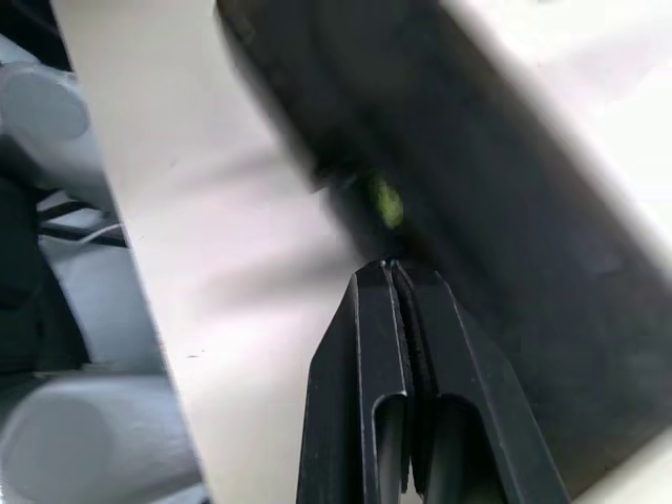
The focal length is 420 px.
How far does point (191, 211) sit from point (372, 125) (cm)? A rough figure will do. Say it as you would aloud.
eight centimetres
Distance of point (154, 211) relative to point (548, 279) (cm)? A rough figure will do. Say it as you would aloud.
fourteen centimetres
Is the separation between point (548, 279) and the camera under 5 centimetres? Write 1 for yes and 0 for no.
0
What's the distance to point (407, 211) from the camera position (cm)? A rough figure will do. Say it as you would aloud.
ten centimetres
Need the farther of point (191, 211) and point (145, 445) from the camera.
point (145, 445)
